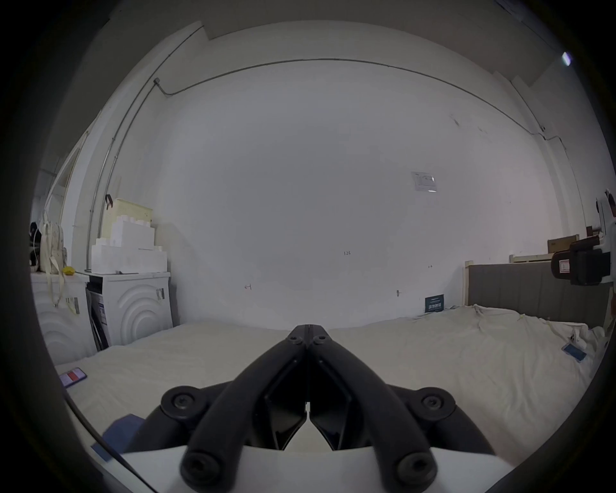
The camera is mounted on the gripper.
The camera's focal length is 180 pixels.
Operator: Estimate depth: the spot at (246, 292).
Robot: roughly 1.12 metres
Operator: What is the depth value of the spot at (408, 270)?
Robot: roughly 1.10 metres
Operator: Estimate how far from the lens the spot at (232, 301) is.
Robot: roughly 1.12 metres
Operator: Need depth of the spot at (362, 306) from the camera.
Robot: roughly 1.08 metres
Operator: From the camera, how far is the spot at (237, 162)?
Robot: roughly 1.22 metres
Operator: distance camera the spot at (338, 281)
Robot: roughly 1.11 metres
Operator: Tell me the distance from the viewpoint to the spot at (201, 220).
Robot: roughly 1.19 metres
